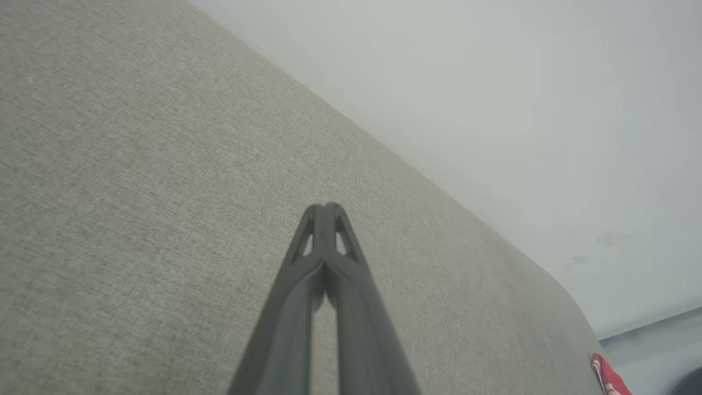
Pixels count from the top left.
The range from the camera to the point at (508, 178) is 70.8 cm.
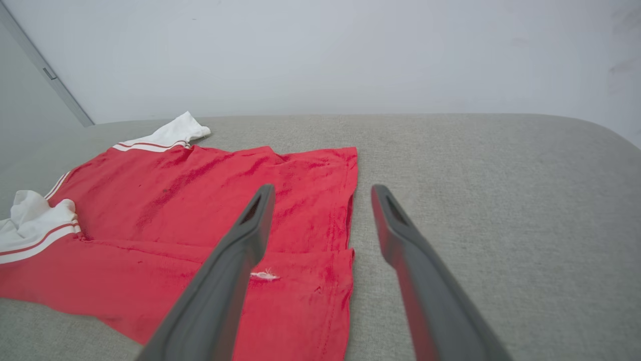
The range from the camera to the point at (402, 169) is 28.6 cm.
